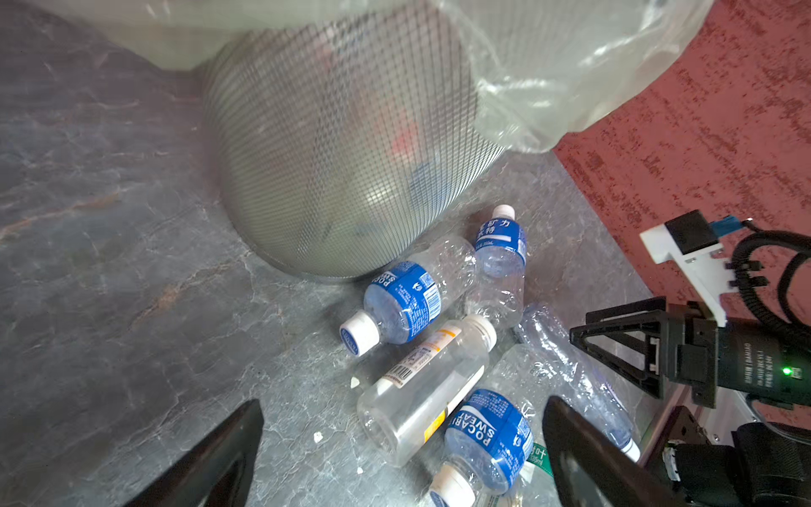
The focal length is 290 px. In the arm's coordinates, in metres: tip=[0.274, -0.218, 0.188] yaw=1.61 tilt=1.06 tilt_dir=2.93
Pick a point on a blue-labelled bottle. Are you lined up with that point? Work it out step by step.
Blue-labelled bottle: pixel (409, 294)
Going straight down, the gripper lands at: (312, 430)
Offset right in the image ≈ 0.059 m
Offset up in the image ≈ 0.096 m
Image right, in the arm's axes = (cos(yaw), sin(yaw)) = (cos(1.61), sin(1.61)) = (-0.039, 0.999)
Image up, in the arm's axes = (-sin(yaw), cos(yaw)) = (-0.999, -0.039)
Move = offset right · image right + offset up · image up = 0.059 · (-0.039, 0.999) + 0.096 · (-0.999, -0.039) = (-0.098, 0.055) m
New position = tip + move = (0.274, -0.218) + (-0.098, 0.055) = (0.176, -0.163) m
Length of the move = √((-0.098)² + 0.055²) = 0.112 m
Lined up (within 0.02 m)? 0.112 ≥ 0.02, so no
